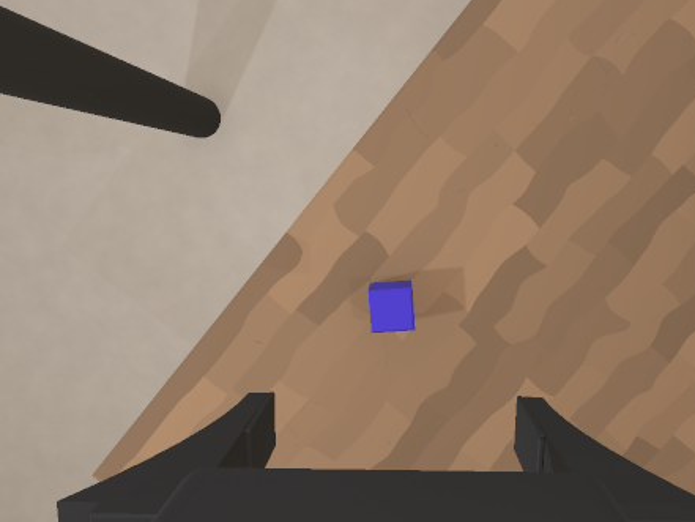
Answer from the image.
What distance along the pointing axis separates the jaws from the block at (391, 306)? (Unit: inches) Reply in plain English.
Roughly 5.7 inches ahead of the tips.
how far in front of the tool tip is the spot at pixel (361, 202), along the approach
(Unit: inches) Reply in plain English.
Approximately 6.6 inches.
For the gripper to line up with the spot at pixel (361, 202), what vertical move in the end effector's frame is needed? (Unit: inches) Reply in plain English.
Moving 2.4 inches up aligns it.
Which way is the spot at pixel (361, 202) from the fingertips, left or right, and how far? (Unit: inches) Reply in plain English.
Maybe 0.8 inches left.
